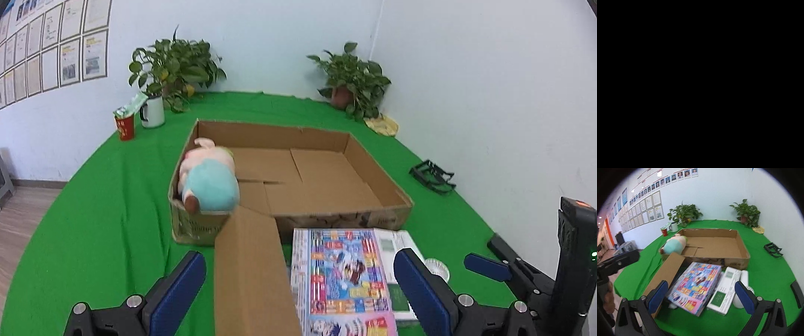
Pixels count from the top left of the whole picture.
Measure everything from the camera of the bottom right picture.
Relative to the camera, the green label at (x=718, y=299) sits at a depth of 20.7 centimetres.
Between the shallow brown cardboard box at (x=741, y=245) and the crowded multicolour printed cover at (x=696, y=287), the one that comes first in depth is the crowded multicolour printed cover.
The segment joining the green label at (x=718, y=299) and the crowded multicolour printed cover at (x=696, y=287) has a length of 7.5 centimetres.
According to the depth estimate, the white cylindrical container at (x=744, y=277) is 26.4 centimetres from the camera.
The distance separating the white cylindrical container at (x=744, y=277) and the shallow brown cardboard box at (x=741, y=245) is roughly 18.8 centimetres.
